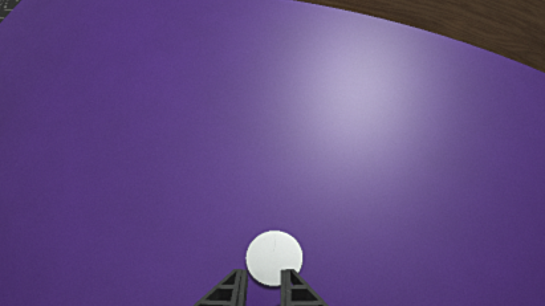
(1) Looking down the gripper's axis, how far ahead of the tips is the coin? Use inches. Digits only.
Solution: 0.5
